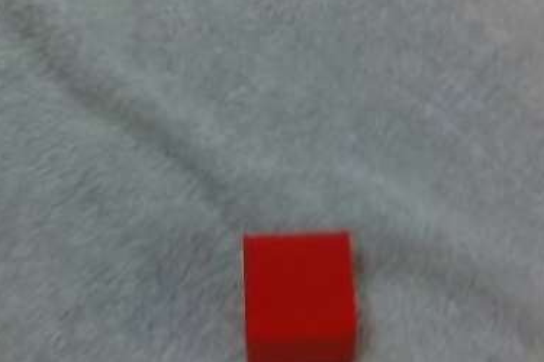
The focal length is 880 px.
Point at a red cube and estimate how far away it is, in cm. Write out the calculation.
Position in the image: (301, 320)
Endpoints: (246, 303), (353, 299)
Apparent span = sqrt((353 - 246)^2 + (303 - 299)^2) = 107 px
True span: about 3.8 cm
Depth = focal length * true span / apparent span = 880 * 3.8 / 107 = 31.3 cm
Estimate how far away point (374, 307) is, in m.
0.343
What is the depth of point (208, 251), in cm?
35.4
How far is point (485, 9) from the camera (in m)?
0.410
